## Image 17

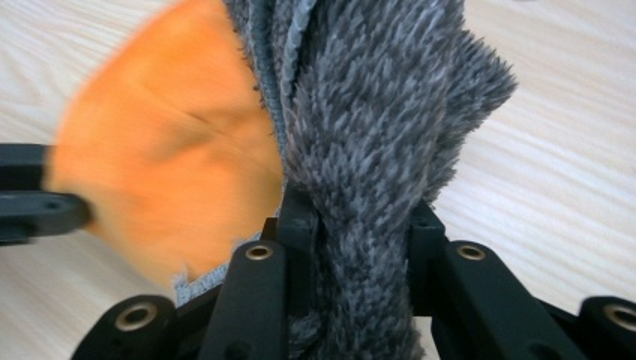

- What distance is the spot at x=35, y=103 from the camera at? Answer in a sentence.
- The camera is 231 mm from the spot at x=35, y=103.
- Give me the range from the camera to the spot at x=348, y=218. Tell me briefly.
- 76 mm, roughly.
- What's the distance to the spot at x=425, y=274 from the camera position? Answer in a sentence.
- It's 78 mm away.
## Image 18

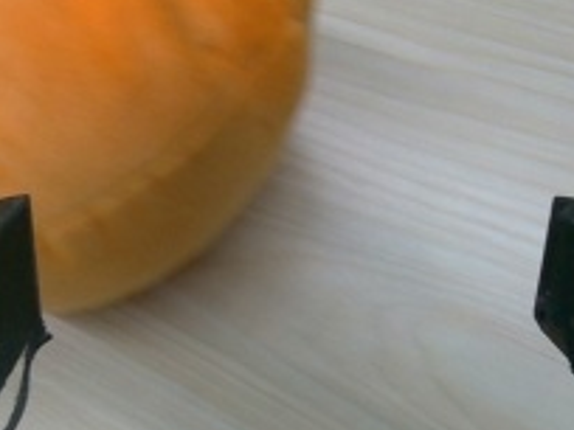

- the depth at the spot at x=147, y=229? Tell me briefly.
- 149 mm, roughly.
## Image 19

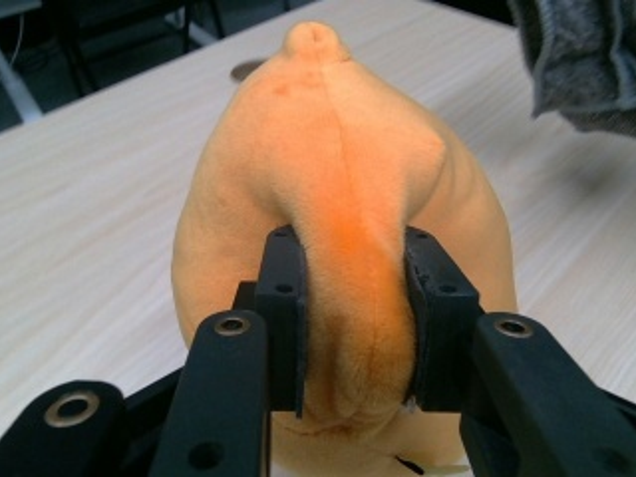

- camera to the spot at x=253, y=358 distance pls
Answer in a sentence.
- Its depth is about 61 mm.
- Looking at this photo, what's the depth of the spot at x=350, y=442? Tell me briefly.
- 109 mm.
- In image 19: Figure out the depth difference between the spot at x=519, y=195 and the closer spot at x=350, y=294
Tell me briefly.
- Estimated 212 mm.
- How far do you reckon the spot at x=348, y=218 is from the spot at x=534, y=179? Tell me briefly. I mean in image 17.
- Around 168 mm, point to point.
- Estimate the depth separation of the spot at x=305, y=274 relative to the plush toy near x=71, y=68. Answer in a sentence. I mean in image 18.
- The gap is 82 mm.
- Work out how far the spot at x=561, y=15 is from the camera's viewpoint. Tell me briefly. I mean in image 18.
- Somewhere near 248 mm.
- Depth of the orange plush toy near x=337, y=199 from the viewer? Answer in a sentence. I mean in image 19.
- It's 95 mm away.
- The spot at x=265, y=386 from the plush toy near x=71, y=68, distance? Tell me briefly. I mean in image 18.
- About 114 mm apart.
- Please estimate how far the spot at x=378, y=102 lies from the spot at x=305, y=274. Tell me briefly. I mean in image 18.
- Looks like 74 mm.
